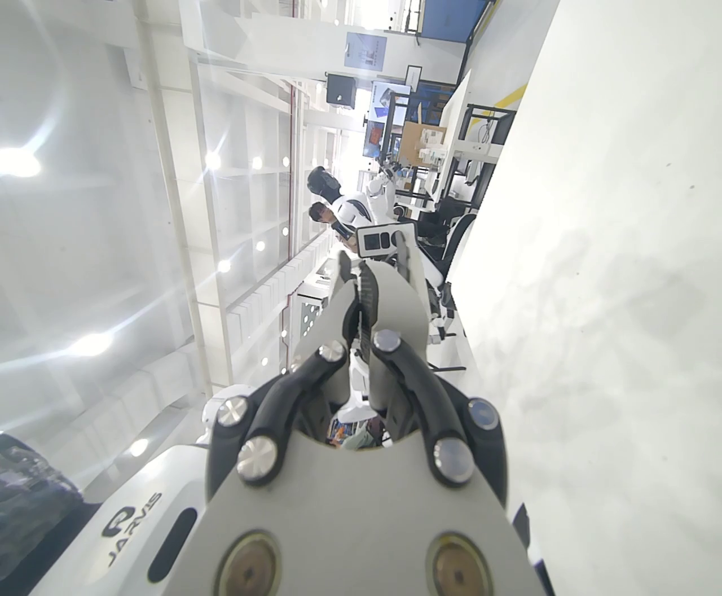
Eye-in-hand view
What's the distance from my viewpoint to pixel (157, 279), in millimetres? 3172
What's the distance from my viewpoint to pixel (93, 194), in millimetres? 2461
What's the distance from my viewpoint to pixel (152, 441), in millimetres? 3453
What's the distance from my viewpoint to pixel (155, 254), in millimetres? 3088
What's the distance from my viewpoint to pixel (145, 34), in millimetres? 2530
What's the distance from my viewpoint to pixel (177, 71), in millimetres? 2646
